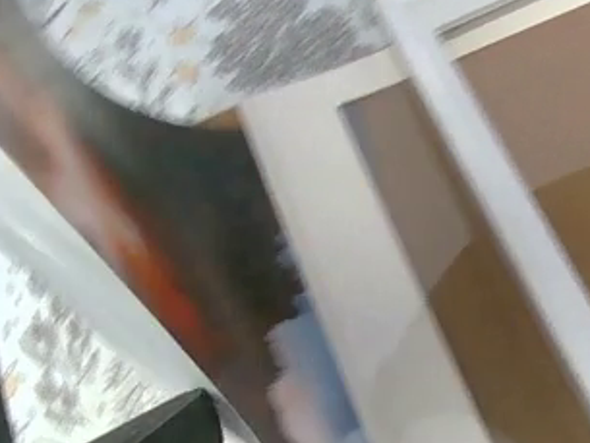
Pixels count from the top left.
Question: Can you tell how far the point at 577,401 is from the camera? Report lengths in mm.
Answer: 358 mm.

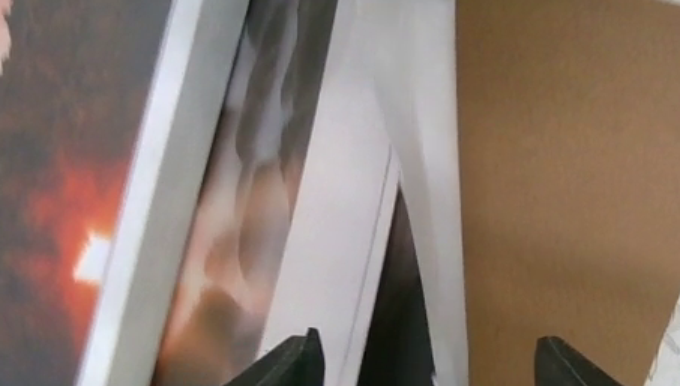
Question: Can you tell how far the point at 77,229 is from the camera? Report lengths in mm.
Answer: 291 mm.

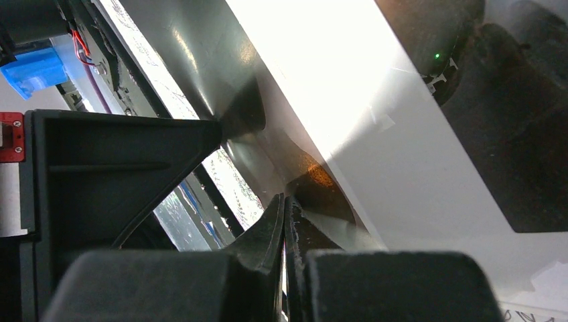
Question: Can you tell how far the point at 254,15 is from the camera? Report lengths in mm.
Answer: 105 mm.

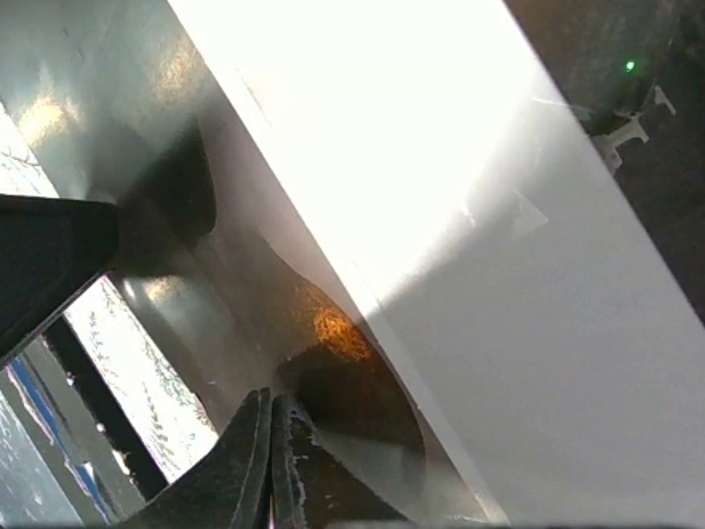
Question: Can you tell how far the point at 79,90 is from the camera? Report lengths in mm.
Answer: 156 mm.

